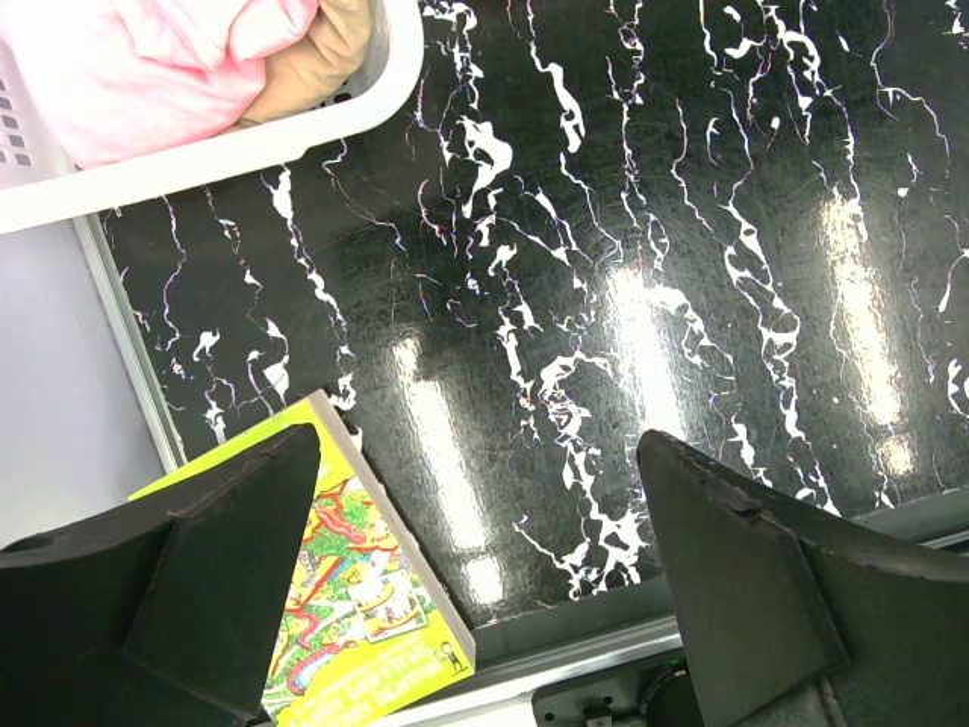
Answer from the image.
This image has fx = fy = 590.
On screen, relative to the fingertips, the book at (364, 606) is lower.
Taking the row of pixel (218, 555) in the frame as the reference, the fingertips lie above it.
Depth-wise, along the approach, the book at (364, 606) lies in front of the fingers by 3.9 centimeters.
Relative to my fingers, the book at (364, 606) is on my left.
